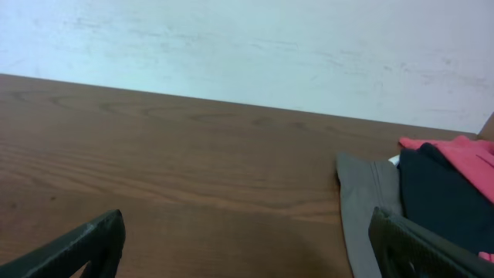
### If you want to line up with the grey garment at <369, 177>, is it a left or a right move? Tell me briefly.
Should be right.

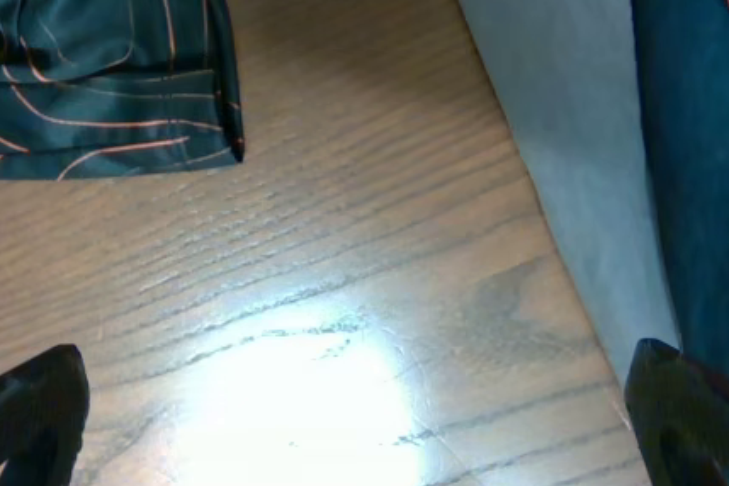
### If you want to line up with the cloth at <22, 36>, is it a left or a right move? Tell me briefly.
Should be left.

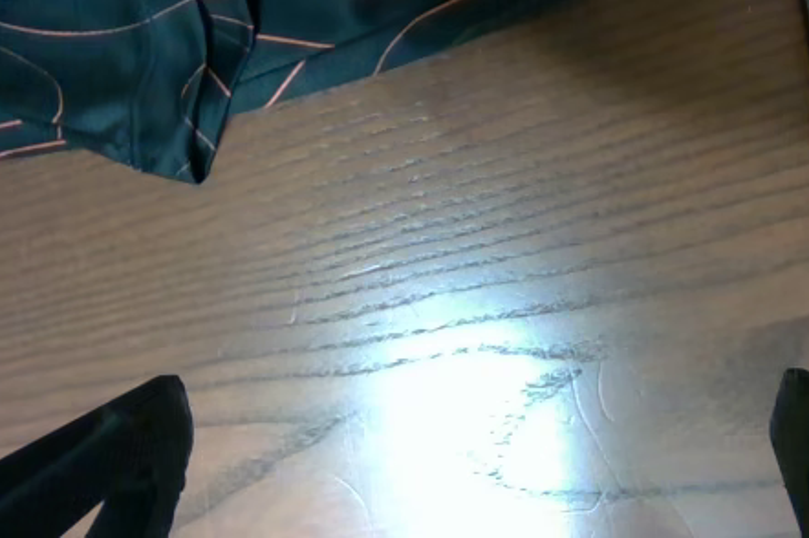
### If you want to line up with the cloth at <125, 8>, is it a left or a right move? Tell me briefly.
Should be left.

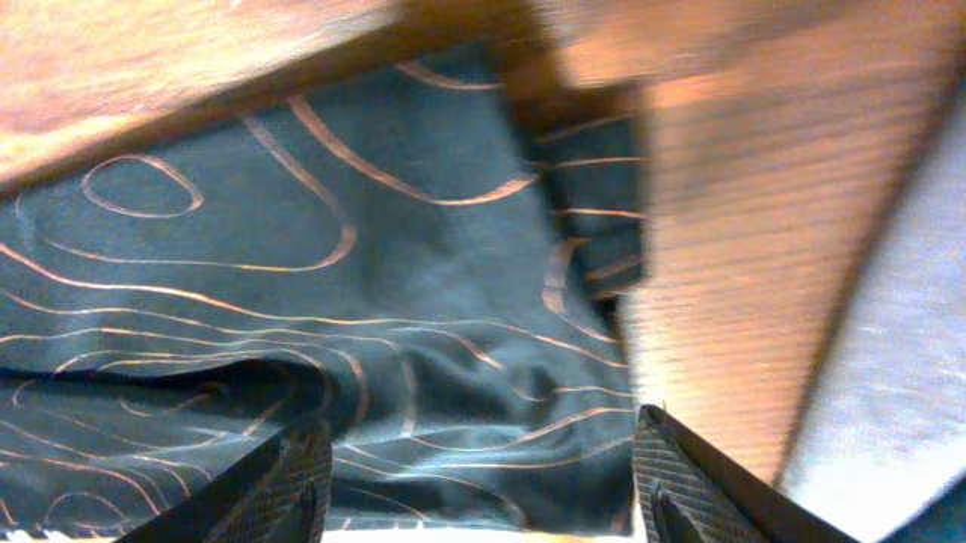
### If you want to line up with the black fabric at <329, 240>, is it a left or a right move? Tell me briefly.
Should be left.

